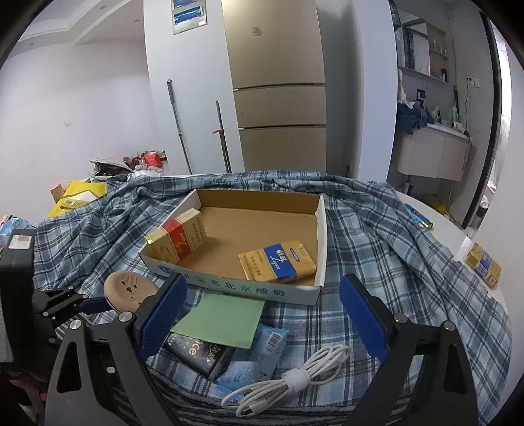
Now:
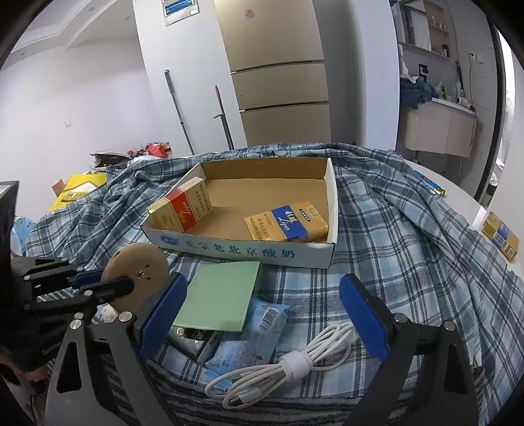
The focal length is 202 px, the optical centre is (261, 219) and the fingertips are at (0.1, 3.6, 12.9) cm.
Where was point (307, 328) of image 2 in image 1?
[304, 349]
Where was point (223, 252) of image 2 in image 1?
[219, 286]
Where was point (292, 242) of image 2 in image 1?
[282, 284]
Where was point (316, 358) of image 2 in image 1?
[313, 374]
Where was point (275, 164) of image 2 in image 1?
[269, 197]
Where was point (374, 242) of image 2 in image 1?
[364, 274]
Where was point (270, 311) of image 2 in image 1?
[274, 335]
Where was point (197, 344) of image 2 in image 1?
[209, 363]
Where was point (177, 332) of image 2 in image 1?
[189, 351]
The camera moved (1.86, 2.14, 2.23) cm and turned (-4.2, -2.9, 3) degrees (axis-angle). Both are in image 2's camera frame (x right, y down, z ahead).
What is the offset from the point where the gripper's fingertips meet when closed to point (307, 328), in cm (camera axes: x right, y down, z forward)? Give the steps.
Match in image 1: (304, 349)
Lens distortion: too large to triangulate
Depth ≈ 15.5 cm
Right of the camera ≈ 4.0 cm
Down from the camera ≈ 9.6 cm
From the fingertips = (right, down, depth) - fingertips = (4.0, 9.6, 15.5) - (0.1, 3.6, 12.9) = (3.9, 6.0, 2.6) cm
Is that point where the fingertips would close? no
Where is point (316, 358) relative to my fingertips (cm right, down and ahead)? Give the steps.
Match in image 1: (313, 374)
Lens distortion: too large to triangulate
Depth ≈ 11.3 cm
Right of the camera ≈ 3.9 cm
Down from the camera ≈ 9.8 cm
From the fingertips = (right, down, depth) - fingertips = (3.9, 9.8, 11.3) - (0.1, 3.6, 12.9) = (3.8, 6.2, -1.6) cm
Is that point where the fingertips would close? no
